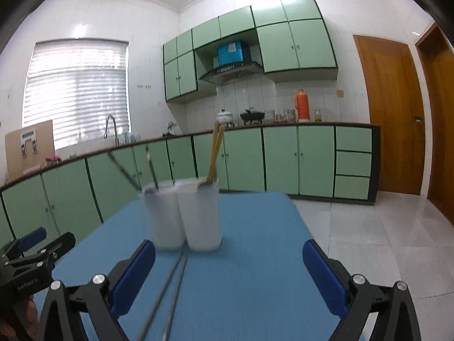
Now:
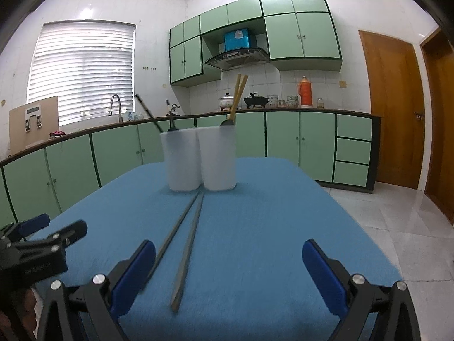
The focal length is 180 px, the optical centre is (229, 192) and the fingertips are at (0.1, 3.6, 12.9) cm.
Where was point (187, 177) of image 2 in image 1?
[171, 235]
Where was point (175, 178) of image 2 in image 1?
[159, 236]
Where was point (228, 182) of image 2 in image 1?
[212, 240]
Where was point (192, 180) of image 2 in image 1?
[175, 237]
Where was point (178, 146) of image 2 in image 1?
[158, 207]
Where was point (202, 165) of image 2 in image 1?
[184, 224]
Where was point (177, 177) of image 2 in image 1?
[161, 235]
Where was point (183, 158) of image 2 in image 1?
[163, 218]
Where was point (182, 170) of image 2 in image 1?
[164, 229]
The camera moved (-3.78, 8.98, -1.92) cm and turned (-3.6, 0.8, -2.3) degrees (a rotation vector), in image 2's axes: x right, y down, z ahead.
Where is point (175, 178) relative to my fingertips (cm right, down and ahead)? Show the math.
In image 1: (159, 236)
Lens distortion: too large to triangulate
Depth by eye: about 35.3 cm
Right of the camera: about -10.9 cm
Down from the camera: about -2.9 cm
Offset = (right, down, depth) - fingertips = (-10.9, -2.9, 35.3) - (0.1, 3.6, 12.9) = (-11.0, -6.5, 22.4) cm
Between the fingers? no
